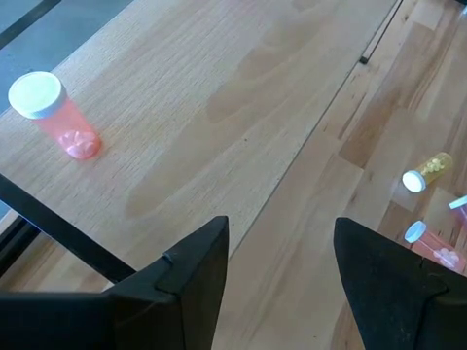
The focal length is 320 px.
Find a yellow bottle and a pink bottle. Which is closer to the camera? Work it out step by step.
Yellow bottle: at (417, 178), depth ≈ 37.3 cm
Pink bottle: at (39, 98), depth ≈ 16.3 cm
Comparison: 16.3 < 37.3
Answer: pink bottle
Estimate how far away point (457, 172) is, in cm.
39.9
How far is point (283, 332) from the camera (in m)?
0.319
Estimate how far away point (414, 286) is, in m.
0.062
